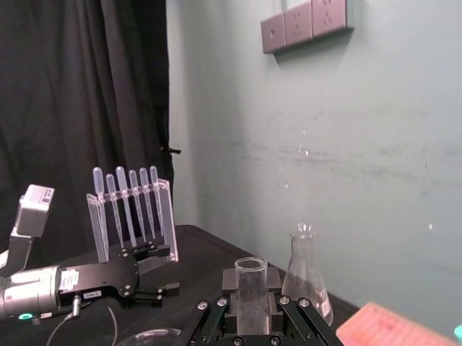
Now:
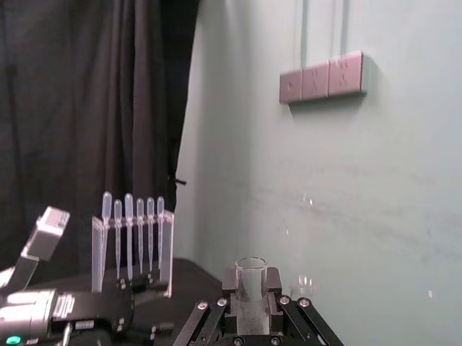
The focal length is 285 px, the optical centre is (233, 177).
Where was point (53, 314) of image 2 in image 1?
[59, 288]
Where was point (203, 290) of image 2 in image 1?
[209, 251]
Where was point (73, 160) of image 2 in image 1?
[61, 141]
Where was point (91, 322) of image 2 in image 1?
[98, 292]
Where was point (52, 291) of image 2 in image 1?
[54, 267]
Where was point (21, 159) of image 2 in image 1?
[8, 147]
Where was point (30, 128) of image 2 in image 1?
[10, 114]
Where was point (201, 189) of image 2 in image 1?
[197, 155]
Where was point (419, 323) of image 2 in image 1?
[420, 255]
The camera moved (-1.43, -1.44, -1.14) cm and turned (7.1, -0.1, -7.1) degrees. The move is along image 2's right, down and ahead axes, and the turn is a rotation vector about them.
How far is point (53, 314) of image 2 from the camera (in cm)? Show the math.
In image 1: (59, 288)
Lens distortion: small
Corrected for the turn = (59, 288) rotated by (-7.1, 0.1, 7.1) degrees = (35, 306)
Shift in x = 35 - 53 = -18 px
Pixels from centre = 35 - 233 = -198 px
Depth = (focal length · move right - pixels from centre · move ahead) / shift = (285 · (-1.43) - (-198) · (-1.14)) / (-18) = (-407.55 - 225.72) / (-18) = -633.27 / (-18) = 35.2 cm
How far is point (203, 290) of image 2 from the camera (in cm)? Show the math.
In image 1: (209, 251)
Lens distortion: small
Corrected for the turn = (209, 251) rotated by (-7.1, 0.1, 7.1) degrees = (197, 286)
Shift in x = 197 - 203 = -6 px, too small to triangulate
Depth ≈ 65.8 cm
